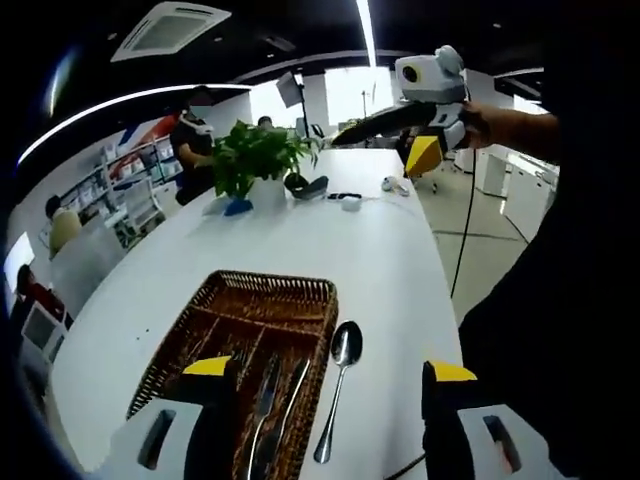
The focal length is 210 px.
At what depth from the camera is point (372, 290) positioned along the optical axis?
1.210 ft

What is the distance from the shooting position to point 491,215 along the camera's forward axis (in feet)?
6.64

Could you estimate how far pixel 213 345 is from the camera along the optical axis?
265 millimetres

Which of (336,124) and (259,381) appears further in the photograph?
(336,124)

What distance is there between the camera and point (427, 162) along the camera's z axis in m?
0.15

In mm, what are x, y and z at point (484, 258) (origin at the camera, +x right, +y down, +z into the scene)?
(1302, -2, 1456)

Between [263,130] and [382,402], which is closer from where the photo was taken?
[382,402]

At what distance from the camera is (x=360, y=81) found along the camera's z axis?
3.68 meters

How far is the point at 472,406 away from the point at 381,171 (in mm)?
1084

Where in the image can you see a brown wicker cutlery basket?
(299, 285)

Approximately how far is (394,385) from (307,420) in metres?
0.12

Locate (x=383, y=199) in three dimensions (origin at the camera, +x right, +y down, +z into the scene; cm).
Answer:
(17.8, -20.4, 69.1)

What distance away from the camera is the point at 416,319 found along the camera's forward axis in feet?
1.01

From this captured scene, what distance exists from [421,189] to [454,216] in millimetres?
840

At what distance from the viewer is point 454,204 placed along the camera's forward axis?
226.6cm

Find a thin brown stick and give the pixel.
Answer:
[405, 469]

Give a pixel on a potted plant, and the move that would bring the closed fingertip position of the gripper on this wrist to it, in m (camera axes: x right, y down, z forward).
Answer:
[255, 155], offset (-0.226, -0.360, 0.424)

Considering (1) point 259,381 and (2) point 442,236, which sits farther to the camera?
(2) point 442,236

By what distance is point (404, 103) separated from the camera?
211mm

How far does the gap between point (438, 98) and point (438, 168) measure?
4386 mm
